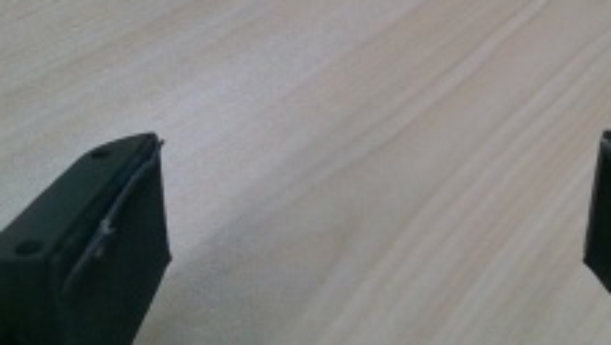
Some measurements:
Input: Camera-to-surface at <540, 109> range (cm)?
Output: 18.5 cm
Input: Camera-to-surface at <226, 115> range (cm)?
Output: 15.6 cm
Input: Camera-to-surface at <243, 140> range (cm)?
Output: 15.4 cm
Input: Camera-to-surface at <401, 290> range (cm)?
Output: 15.0 cm
